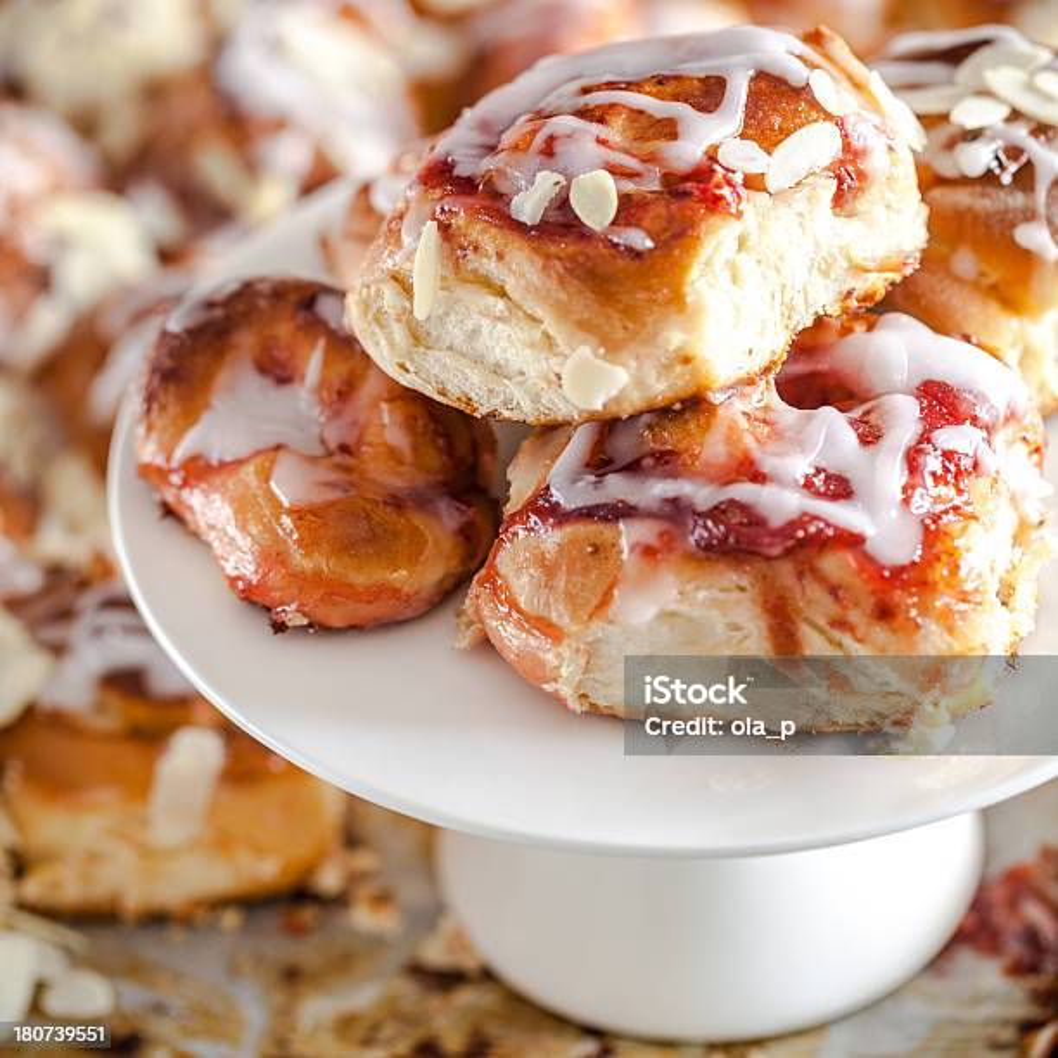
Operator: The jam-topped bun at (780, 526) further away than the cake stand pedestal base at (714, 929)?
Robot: No
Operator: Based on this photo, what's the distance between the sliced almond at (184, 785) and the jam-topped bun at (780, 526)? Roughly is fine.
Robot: About 6 inches apart.
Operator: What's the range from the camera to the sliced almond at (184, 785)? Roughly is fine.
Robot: The depth is 16 inches.
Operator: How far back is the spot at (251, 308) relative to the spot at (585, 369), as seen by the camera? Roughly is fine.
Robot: It's 2 inches farther away.
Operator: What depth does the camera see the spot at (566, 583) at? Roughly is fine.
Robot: 12 inches or so.
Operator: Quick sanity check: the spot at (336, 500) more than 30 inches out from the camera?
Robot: No
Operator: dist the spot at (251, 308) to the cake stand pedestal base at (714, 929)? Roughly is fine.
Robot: Roughly 5 inches in a straight line.
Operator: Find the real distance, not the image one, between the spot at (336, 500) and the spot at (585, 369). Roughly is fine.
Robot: Roughly 2 inches.
